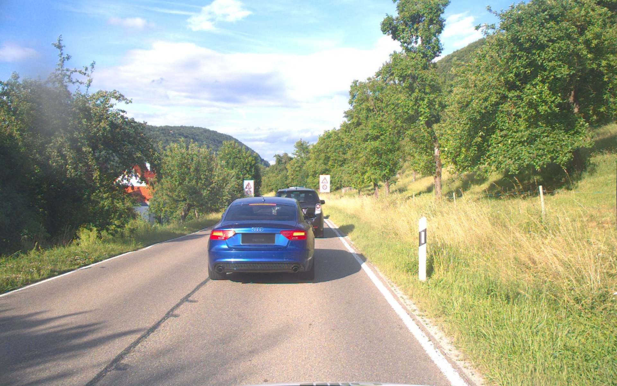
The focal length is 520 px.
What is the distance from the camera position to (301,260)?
8.06 m

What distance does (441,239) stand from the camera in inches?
432

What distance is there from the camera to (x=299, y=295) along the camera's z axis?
766 centimetres

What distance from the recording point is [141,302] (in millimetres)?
7145

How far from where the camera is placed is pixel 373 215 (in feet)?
71.2

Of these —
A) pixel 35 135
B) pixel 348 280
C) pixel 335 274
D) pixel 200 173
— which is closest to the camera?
pixel 348 280

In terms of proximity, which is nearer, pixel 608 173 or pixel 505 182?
pixel 608 173

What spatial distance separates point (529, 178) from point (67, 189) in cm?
1862

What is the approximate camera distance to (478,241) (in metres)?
9.87

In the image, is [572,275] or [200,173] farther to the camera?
[200,173]

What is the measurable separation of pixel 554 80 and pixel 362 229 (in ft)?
25.2

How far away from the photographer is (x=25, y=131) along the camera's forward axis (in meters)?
18.4

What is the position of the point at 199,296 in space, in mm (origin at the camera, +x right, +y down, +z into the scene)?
(-1670, 1488, 7581)

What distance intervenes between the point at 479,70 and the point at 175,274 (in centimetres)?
1511

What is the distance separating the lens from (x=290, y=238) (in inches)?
318

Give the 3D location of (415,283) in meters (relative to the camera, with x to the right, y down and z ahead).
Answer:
(1.60, 1.41, 8.17)

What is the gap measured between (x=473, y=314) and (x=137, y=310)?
419cm

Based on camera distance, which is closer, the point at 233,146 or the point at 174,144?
the point at 174,144

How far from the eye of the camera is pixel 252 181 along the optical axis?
65.6m

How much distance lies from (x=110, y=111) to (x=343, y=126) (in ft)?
83.2

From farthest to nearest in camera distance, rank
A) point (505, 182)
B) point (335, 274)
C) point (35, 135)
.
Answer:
point (505, 182) > point (35, 135) > point (335, 274)

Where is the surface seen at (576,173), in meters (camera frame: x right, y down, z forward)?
(9.69, -0.56, 19.12)

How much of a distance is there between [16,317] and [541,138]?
1535 centimetres
